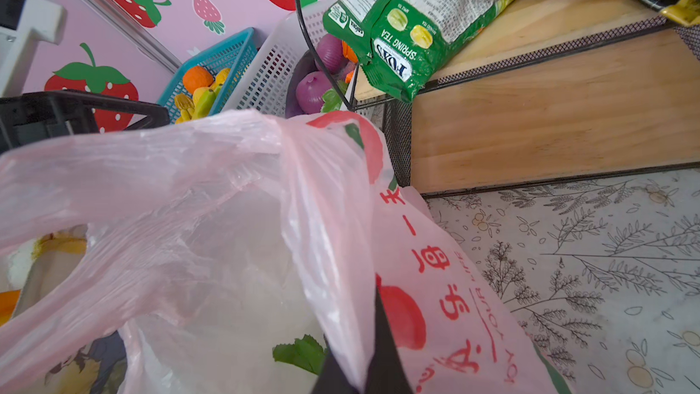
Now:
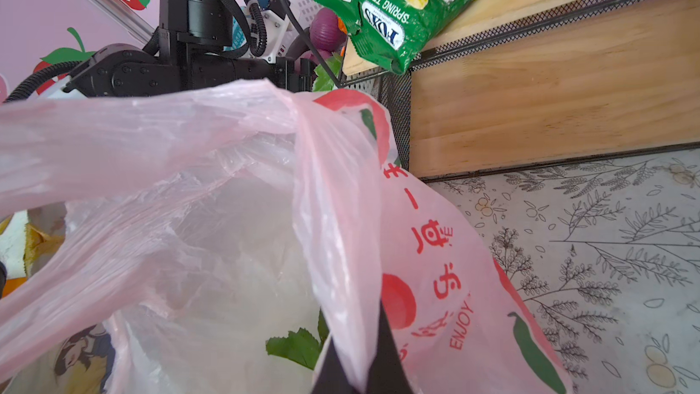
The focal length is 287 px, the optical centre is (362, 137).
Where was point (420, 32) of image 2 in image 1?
[425, 67]
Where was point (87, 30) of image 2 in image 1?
[98, 46]
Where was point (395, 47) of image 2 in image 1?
[404, 79]
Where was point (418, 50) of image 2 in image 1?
[423, 82]
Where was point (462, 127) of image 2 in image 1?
[459, 147]
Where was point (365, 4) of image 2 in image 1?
[376, 41]
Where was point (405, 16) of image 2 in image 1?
[413, 53]
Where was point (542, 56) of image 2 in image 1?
[532, 84]
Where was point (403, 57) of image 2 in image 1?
[410, 88]
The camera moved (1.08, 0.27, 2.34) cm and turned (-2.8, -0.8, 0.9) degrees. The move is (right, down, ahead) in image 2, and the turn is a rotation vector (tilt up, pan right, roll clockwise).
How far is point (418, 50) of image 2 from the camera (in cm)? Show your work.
Same point in image 1: (423, 82)
Lens distortion: small
With the camera's turn undone = (423, 82) rotated by (2.8, 0.8, -0.9) degrees = (427, 66)
Disparity in y = 66 - 50 = 16 px
Pixels from centre = 66 - 137 = -71 px
Depth = (focal length * move down - pixels from centre * move ahead) / disparity = (287 * 0.27 - (-71) * 2.34) / 16 = (77.49 - (-166.14)) / 16 = 243.63 / 16 = 15.2 cm
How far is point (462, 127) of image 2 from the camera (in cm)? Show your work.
Same point in image 1: (459, 147)
Lens distortion: small
With the camera's turn undone = (459, 147) rotated by (2.8, 0.8, -0.9) degrees = (463, 131)
Disparity in y = 131 - 127 = 4 px, too small to triangulate
Depth: about 31.6 cm
